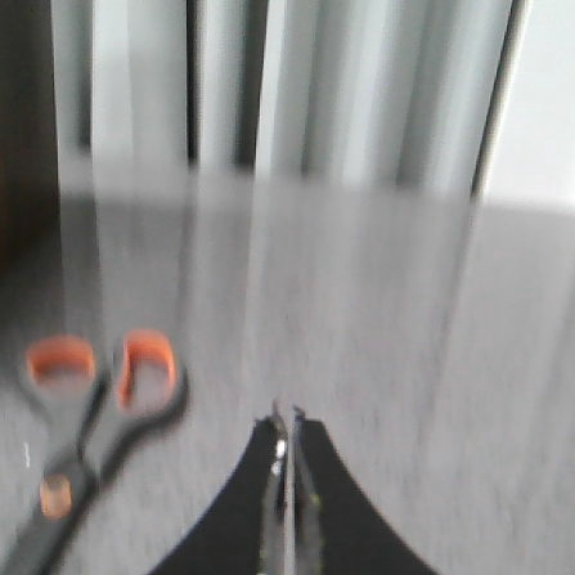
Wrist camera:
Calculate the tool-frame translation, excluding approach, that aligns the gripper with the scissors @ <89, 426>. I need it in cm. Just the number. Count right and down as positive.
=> -7.4, 5.6
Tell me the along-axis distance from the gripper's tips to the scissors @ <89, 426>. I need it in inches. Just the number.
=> 4.0
